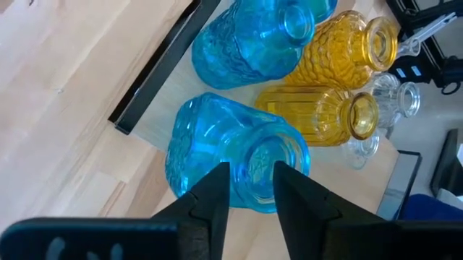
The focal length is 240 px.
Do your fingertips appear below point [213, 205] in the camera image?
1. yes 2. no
2.
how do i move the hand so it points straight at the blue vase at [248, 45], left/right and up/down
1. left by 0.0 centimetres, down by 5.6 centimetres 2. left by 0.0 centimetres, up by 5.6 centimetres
2.
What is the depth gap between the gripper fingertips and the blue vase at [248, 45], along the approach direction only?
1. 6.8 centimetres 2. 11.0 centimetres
1.
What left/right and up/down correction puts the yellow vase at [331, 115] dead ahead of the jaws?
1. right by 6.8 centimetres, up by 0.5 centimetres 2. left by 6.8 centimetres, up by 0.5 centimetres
1.
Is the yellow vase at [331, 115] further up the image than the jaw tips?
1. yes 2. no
1.
